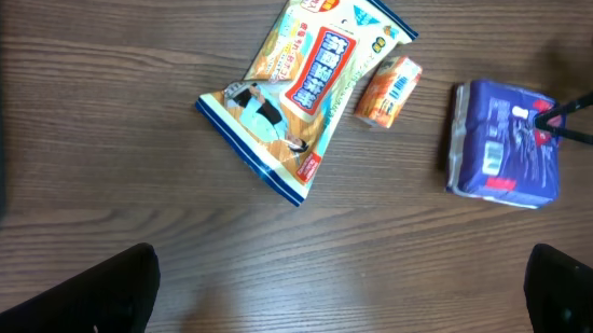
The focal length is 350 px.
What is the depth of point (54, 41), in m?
0.324
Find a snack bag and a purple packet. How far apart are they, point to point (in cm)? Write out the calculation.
Snack bag: at (273, 113), depth ~ 33.3 cm
Purple packet: at (502, 167), depth ~ 38.3 cm
Difference in the image plane ~ 24.9 cm
Depth difference = 38.3 - 33.3 = 5.0 cm
Straight-line distance = sqrt(difference in the image plane**2 + depth difference**2) = sqrt(24.9**2 + 5.0**2) = 25.4 cm
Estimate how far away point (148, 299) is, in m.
0.092
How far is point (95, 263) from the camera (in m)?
0.348
